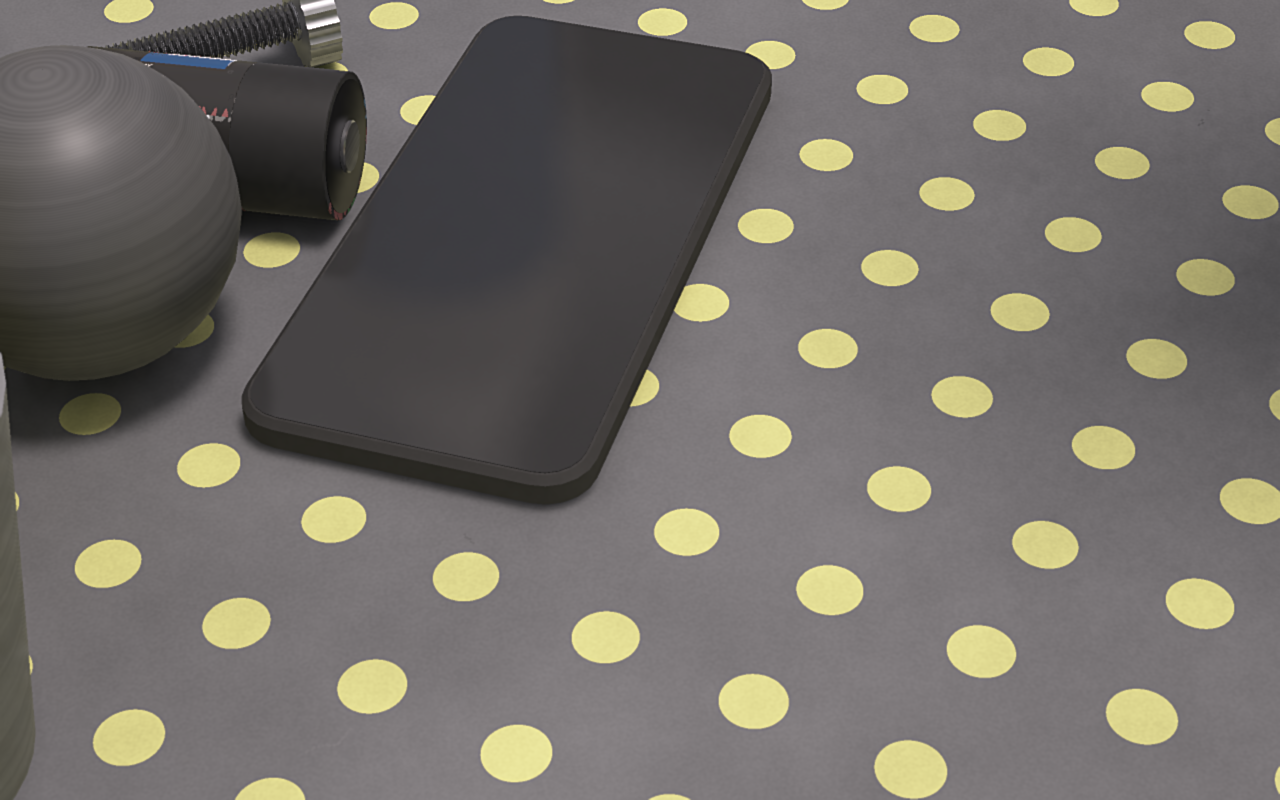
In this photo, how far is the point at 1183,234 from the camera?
0.479 metres

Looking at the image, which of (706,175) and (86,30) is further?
(86,30)

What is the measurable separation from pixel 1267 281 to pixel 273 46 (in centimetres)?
24.6

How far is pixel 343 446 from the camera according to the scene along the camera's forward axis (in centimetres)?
42.3

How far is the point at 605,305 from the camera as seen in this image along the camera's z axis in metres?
0.450

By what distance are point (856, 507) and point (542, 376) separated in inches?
2.70

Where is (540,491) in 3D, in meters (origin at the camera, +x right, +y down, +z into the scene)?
(-0.019, 0.018, 0.415)

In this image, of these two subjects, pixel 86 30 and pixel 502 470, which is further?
pixel 86 30

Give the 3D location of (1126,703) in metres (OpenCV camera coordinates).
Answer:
(0.086, 0.054, 0.381)

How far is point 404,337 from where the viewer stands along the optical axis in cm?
44.3

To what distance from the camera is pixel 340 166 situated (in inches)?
18.71

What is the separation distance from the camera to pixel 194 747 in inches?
14.81

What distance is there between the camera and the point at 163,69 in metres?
0.472

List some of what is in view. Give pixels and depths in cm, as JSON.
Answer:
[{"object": "phone", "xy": [515, 262], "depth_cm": 46.1}]

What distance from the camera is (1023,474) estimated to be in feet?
1.390

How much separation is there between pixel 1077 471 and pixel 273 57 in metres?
0.230

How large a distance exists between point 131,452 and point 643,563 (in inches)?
4.20

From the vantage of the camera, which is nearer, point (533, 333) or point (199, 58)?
point (533, 333)
